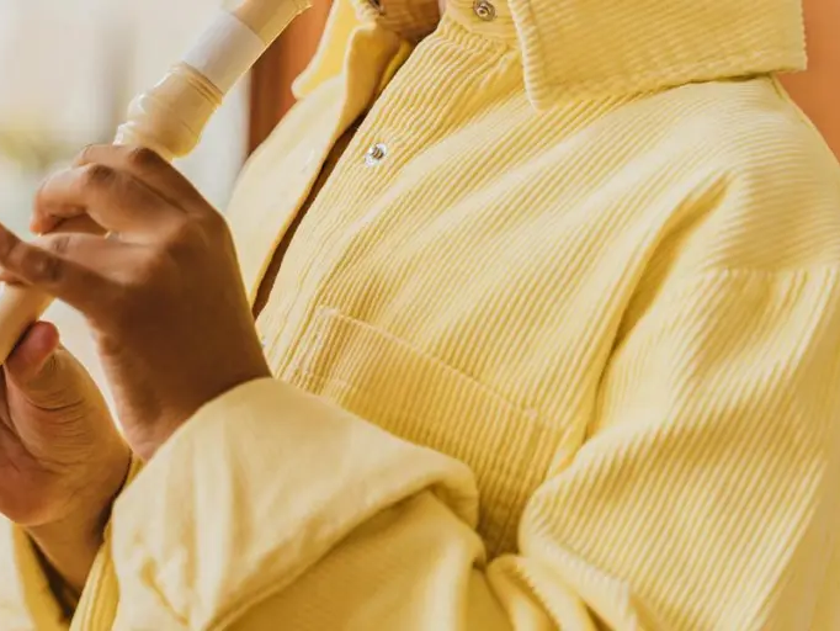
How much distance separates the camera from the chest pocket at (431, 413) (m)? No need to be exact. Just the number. 0.73
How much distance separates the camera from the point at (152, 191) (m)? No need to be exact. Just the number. 0.67
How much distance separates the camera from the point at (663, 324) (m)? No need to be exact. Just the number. 0.68
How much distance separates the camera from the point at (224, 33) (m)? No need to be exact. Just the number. 0.74
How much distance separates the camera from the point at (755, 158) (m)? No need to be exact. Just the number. 0.70
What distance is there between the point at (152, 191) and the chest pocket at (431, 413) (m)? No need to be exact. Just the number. 0.14
